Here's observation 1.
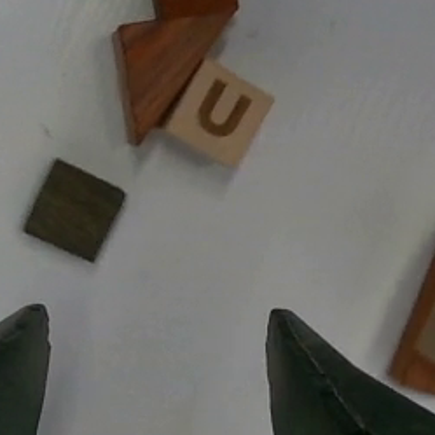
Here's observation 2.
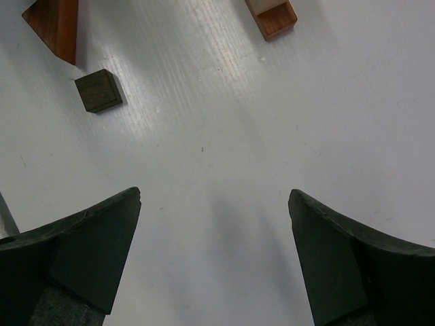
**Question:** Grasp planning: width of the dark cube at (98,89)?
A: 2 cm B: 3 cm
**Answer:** B: 3 cm

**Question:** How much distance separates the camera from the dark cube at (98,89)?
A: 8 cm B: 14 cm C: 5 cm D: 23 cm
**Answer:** D: 23 cm

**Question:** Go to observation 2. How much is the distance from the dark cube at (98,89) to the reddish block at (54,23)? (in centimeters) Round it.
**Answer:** 6 cm.

